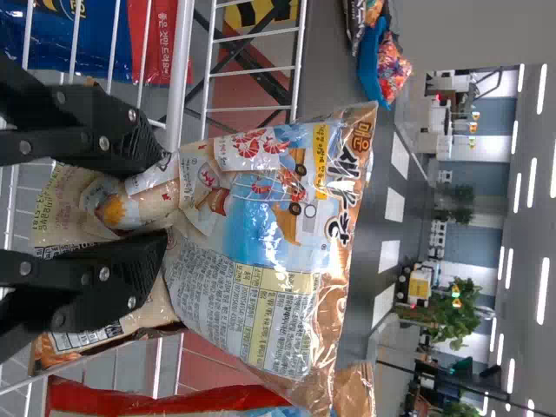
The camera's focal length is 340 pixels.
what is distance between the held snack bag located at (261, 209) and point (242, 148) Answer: 0.032 m
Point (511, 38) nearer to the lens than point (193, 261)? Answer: no
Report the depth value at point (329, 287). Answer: 0.162 m
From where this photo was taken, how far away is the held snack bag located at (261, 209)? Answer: 0.154 m
